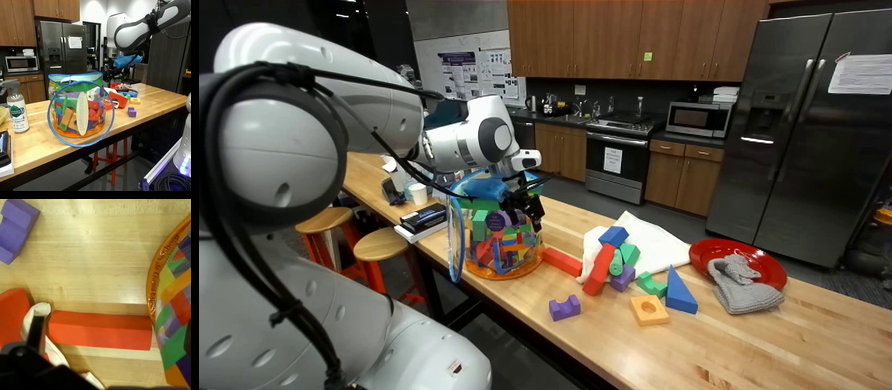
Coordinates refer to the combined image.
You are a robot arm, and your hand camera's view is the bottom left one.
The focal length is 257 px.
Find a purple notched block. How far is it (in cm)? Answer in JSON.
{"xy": [12, 230], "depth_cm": 33.9}
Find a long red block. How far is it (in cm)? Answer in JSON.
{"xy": [100, 330], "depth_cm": 37.1}
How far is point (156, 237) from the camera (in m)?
0.336
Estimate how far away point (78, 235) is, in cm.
34.9
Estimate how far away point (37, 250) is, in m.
0.368
